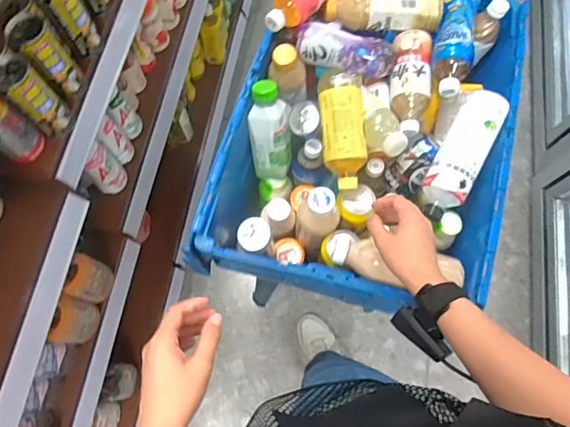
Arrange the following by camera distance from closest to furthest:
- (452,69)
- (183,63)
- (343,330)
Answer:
(452,69), (183,63), (343,330)

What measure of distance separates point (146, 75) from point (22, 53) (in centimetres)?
45.7

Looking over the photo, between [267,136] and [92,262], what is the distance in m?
0.404

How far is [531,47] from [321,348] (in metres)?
1.198

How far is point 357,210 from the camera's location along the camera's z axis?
0.714 meters

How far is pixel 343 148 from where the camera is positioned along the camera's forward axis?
2.178 ft

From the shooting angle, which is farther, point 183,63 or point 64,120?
point 183,63

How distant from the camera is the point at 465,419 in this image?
348mm

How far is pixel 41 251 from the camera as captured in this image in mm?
653

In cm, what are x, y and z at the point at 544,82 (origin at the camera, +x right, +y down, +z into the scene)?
(79.6, -40.5, 138.2)

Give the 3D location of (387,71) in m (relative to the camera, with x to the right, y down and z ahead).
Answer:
(0.176, -0.244, 0.760)

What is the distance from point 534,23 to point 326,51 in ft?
3.889

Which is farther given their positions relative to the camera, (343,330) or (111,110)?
(343,330)

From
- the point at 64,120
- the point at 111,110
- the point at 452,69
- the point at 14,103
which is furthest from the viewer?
the point at 111,110

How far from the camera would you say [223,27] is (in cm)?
132.7

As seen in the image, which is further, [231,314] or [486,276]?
[231,314]

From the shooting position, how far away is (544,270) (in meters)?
1.184

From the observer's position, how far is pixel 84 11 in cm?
64.1

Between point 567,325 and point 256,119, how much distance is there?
3.016 feet

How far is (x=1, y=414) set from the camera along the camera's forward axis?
59.1cm

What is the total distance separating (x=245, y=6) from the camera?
4.800ft

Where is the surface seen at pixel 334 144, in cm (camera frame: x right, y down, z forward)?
(7.4, -10.6, 67.0)

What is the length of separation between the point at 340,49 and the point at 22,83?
475mm
